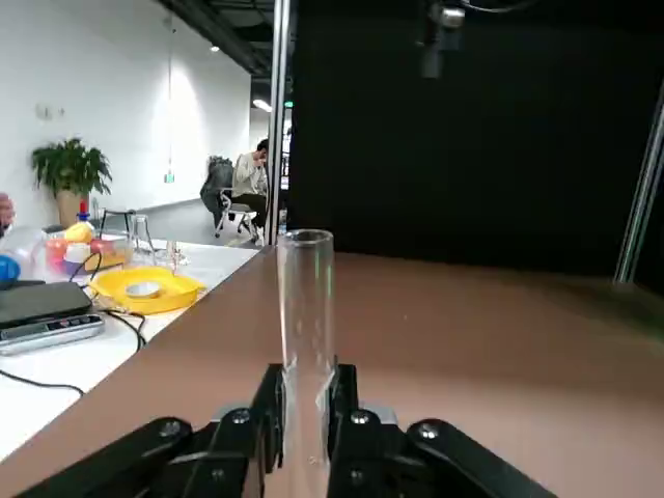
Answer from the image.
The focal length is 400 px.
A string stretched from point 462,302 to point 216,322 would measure 0.562 metres.
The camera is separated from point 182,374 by 0.545 metres.
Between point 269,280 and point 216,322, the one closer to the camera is point 216,322.
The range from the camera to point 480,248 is 1.327 metres.
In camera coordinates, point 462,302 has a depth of 0.949 metres.
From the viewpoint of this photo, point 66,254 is 0.899 metres away.
